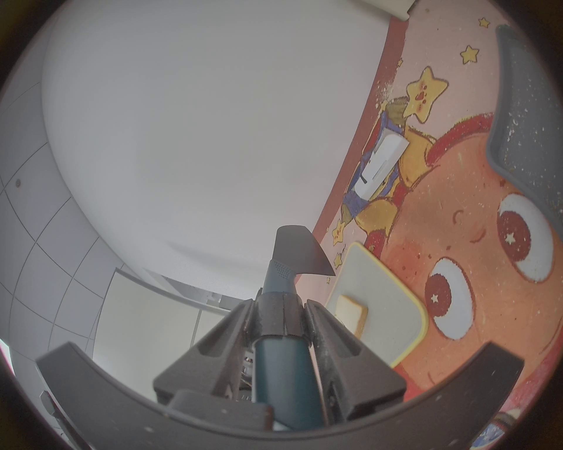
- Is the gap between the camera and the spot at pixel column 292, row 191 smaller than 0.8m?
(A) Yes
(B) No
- A
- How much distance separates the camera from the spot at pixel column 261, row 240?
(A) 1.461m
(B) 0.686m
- B
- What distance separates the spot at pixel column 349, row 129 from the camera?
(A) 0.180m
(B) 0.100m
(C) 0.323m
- C
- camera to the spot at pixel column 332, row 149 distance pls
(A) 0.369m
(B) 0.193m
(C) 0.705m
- A
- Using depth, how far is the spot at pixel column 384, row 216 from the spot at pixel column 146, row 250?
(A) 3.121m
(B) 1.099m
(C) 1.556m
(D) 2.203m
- C
